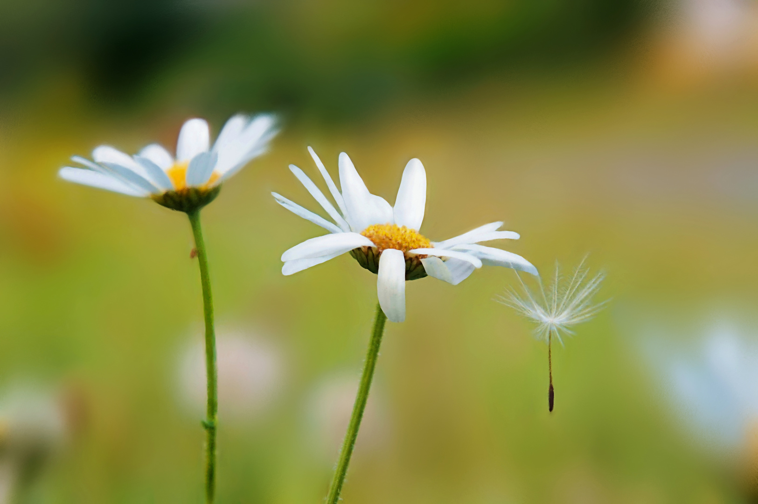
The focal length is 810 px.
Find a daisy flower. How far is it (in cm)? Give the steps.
Position in the image: (386, 256)
Edge pixels: (335, 501), (408, 162)
Size in pixels = √((408 - 335)² + (501 - 162)²) = 347 px
True size ≈ 3.5 cm
Distance = focal length × true size / size in pixels = 810 × 3.5 / 347 = 8.2 cm
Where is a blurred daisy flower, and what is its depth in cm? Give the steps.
Position in the image: (185, 196)
Edge pixels: (183, 127), (213, 500)
Size in pixels = √((213 - 183)² + (500 - 127)²) = 374 px
True size ≈ 4.0 cm
Distance = focal length × true size / size in pixels = 810 × 4.0 / 374 = 8.7 cm
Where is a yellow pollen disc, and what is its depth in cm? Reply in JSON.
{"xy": [396, 237], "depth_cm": 8.4}
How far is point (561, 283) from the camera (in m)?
0.096
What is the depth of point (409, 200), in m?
0.092
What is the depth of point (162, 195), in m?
0.086
